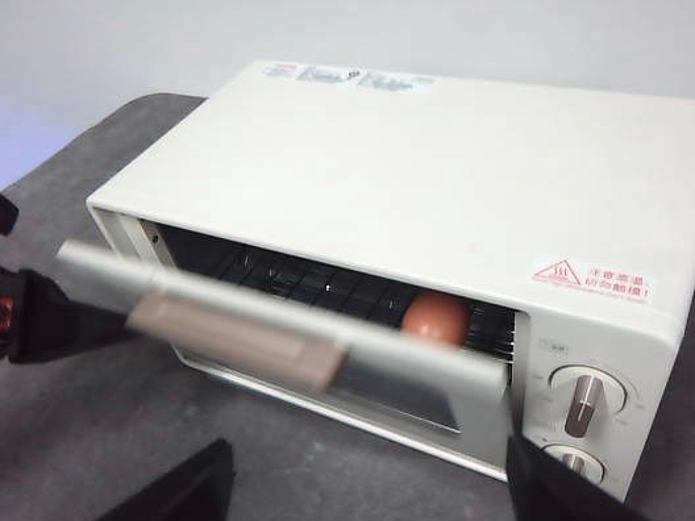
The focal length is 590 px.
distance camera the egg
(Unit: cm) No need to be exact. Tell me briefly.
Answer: Close to 39 cm.
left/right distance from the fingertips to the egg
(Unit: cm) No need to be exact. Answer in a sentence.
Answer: I'd say 4 cm right.
